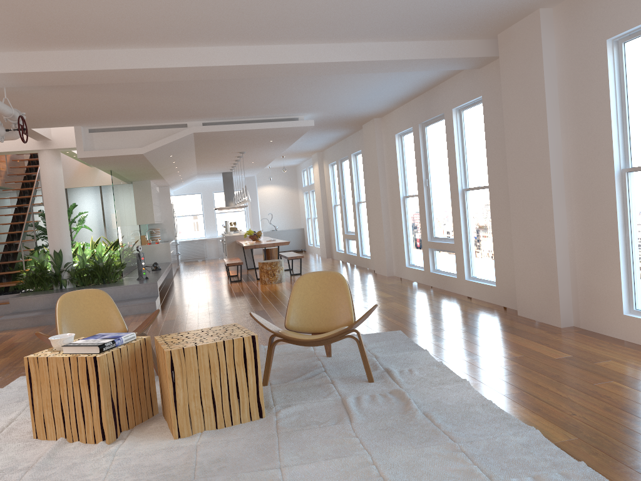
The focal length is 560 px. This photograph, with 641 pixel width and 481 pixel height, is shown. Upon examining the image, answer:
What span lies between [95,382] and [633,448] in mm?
2809

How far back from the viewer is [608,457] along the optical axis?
8.26ft

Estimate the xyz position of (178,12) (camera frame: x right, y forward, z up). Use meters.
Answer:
(-1.06, 4.15, 1.70)

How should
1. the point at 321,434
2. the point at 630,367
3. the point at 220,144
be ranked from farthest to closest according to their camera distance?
the point at 220,144 > the point at 630,367 > the point at 321,434

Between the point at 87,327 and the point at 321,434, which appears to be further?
the point at 87,327

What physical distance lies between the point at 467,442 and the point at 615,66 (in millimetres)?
3165

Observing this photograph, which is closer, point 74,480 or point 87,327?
point 74,480

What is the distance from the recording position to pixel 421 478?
247 cm

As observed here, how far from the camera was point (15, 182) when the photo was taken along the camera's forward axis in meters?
10.9

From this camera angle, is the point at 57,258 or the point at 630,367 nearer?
the point at 630,367

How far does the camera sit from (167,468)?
110 inches

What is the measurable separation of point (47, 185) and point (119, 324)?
5.02m

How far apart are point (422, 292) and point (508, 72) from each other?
3242 millimetres

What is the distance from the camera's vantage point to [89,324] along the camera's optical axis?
4672 millimetres

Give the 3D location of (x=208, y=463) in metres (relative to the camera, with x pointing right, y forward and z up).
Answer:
(-0.57, 2.82, -1.13)

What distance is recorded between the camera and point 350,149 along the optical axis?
11449 millimetres

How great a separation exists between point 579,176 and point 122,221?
322 inches

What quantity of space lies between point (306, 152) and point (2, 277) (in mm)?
7300

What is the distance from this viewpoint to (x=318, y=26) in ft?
15.6

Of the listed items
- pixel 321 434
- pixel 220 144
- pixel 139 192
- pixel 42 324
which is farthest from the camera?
pixel 139 192

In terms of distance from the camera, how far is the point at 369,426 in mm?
3101

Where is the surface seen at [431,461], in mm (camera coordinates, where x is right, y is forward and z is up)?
(525, 2622, -1045)

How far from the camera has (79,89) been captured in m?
5.75
